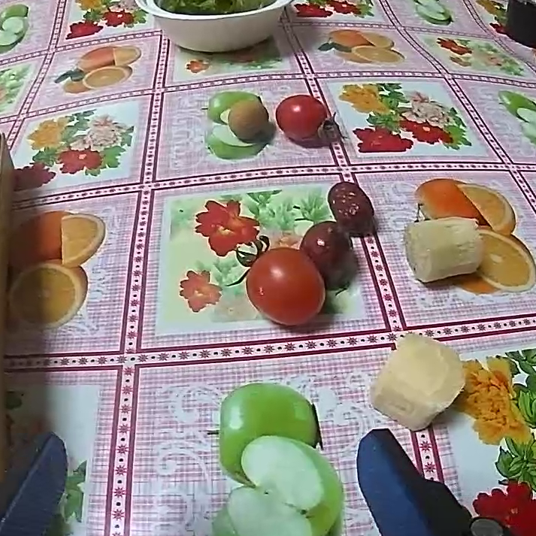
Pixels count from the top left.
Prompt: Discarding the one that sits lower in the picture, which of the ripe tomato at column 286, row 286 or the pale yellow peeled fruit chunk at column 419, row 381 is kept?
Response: The ripe tomato.

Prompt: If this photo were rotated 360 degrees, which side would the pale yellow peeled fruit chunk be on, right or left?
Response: Right.

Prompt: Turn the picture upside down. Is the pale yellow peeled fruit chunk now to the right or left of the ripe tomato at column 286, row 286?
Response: Left.

